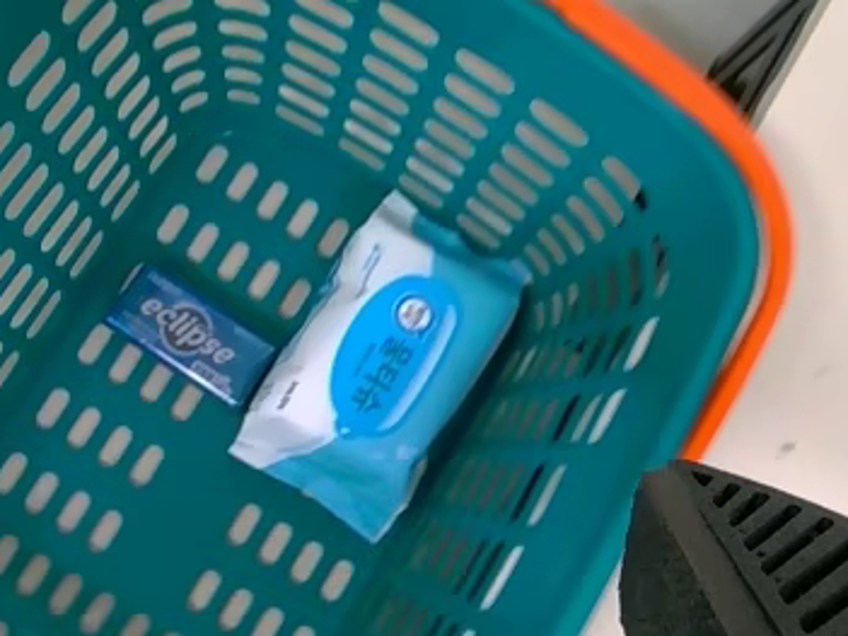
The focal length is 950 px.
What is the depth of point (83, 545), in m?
0.46
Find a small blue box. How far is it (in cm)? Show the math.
Pixel: (160, 313)
Edges: (124, 292), (258, 379)
Apparent size = √((258 − 124)² + (379 − 292)²) = 160 px
Real size ≈ 7.6 cm
Distance = focal length × real size ÷ apparent size = 950 × 7.6 ÷ 160 = 45.1 cm
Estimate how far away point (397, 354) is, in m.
0.43
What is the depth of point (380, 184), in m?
0.47
